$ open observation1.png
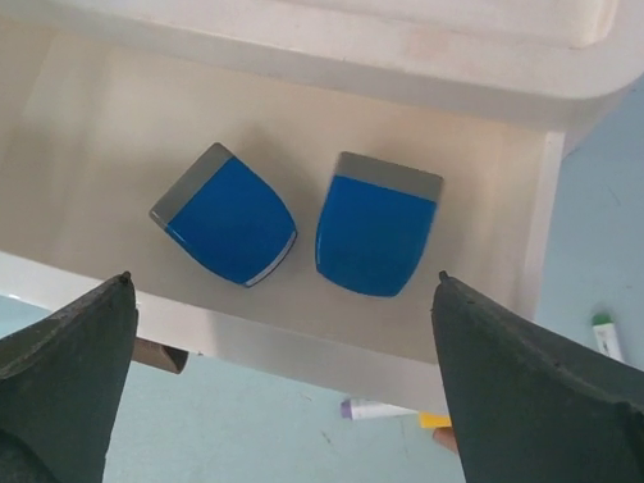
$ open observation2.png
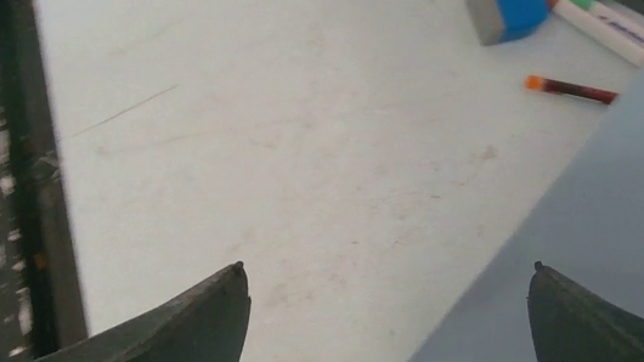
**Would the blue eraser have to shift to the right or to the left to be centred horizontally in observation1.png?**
right

